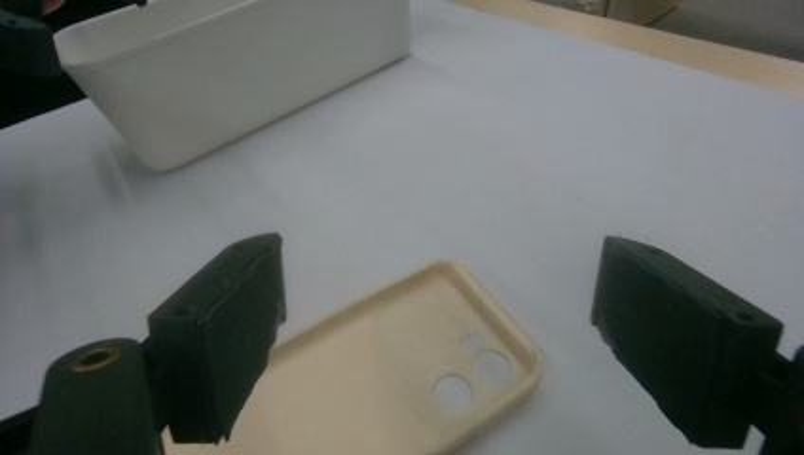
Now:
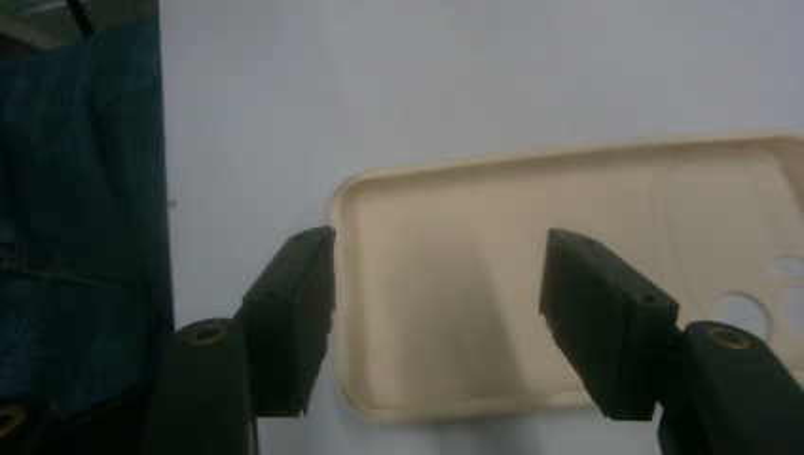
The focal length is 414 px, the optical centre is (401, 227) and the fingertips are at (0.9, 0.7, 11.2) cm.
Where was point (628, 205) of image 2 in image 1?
[359, 348]
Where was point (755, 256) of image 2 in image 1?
[450, 345]
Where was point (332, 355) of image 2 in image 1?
out of view
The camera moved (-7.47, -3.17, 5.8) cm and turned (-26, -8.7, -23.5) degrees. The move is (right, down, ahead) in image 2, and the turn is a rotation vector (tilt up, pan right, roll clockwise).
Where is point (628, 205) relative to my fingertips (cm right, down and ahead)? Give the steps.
In image 1: (359, 348)
Lens distortion: small
Without the rotation = (359, 348) rotated by (26, 8.7, 23.5) degrees = (416, 148)
Shift in x = 416 - 628 = -212 px
Pixels from centre = 416 - 401 = 15 px
Depth = (focal length · move right - pixels from centre · move ahead) / shift = (414 · (-7.47) - 15 · 5.8) / (-212) = (-3092.58 - 87) / (-212) = -3179.58 / (-212) = 15.0 cm
Right of the camera = (x - centre x) · depth / focal length = (628 - 401) · 15.0 / 414 = 8.2 cm
Down from the camera = (y - centre y) · depth / focal length = (205 - 227) · 15.0 / 414 = -0.8 cm
From the fingertips = (right, down, depth) - fingertips = (8.2, -0.8, 15.0) - (0.9, 0.7, 11.2) = (7.3, -1.5, 3.8) cm
If I closed now, would that point be between the fingertips? no
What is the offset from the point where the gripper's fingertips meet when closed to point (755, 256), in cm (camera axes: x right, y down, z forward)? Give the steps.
In image 1: (450, 345)
Lens distortion: small
Without the rotation = (450, 345) rotated by (26, 8.7, 23.5) degrees = (499, 181)
Shift in x = 499 - 755 = -256 px
Pixels from centre = 499 - 401 = 98 px
Depth = (focal length · move right - pixels from centre · move ahead) / shift = (414 · (-7.47) - 98 · 5.8) / (-256) = (-3092.58 - 568.4) / (-256) = -3660.98 / (-256) = 14.3 cm
Right of the camera ≈ 12.4 cm
Down from the camera ≈ 1.0 cm
From the fingertips = (right, down, depth) - fingertips = (12.4, 1.0, 14.3) - (0.9, 0.7, 11.2) = (11.5, 0.3, 3.1) cm
If I closed now, would that point be between the fingertips? no
